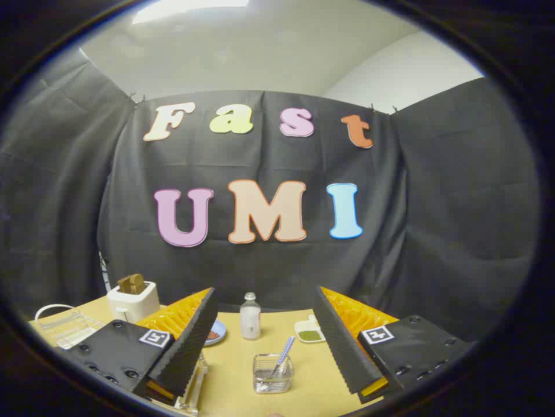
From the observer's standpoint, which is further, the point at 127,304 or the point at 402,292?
the point at 402,292

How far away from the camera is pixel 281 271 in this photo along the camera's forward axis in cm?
83.7

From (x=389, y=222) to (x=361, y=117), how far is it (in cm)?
83.2

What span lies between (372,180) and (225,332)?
1.106 meters

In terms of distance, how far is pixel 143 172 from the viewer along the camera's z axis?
0.830 metres

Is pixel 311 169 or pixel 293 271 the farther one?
pixel 311 169

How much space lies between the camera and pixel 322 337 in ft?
1.478

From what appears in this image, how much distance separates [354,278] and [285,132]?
3.157 ft

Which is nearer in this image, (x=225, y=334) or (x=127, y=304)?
(x=127, y=304)

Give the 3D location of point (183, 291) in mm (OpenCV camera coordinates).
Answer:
(-457, 462, 763)

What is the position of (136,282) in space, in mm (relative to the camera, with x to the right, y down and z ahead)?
(-459, 273, 444)

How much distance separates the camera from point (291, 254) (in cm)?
85.7

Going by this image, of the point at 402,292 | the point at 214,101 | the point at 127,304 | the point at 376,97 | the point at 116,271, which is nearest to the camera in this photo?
the point at 127,304

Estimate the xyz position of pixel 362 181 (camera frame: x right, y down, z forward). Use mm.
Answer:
(480, -177, 989)

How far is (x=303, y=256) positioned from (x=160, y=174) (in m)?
0.875

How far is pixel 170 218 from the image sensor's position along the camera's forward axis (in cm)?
81.8

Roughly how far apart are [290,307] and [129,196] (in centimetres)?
108.1

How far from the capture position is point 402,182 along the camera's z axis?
3.285 ft

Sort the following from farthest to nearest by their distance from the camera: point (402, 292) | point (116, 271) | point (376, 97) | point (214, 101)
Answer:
point (376, 97) > point (214, 101) > point (402, 292) > point (116, 271)

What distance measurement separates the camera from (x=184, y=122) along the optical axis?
3.024 ft

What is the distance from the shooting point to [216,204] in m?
0.862

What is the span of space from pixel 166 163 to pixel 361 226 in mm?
1108

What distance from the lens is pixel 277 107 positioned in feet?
3.343
